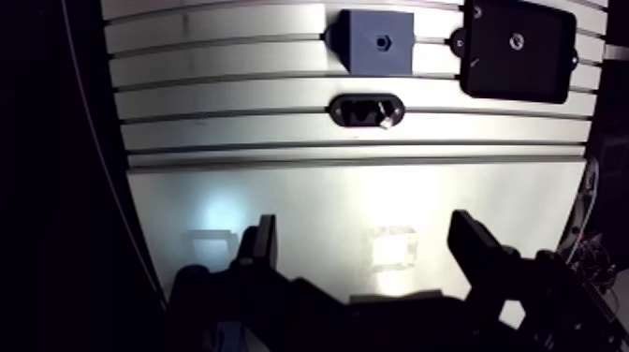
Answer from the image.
Input: Next, the distance between the blue block at [360, 57] and the table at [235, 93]. Report lengths in cm.
Output: The straight-line distance between the blue block and the table is 18.0 centimeters.
Input: Check the length of the small black holder. Report lengths in cm.
Output: The longest visible dimension of the small black holder is 10.9 centimeters.
Input: I need to know which is nearer the camera, the blue block or the black tray.
Output: In the depth comparison of the blue block and the black tray, the closer one is the blue block.
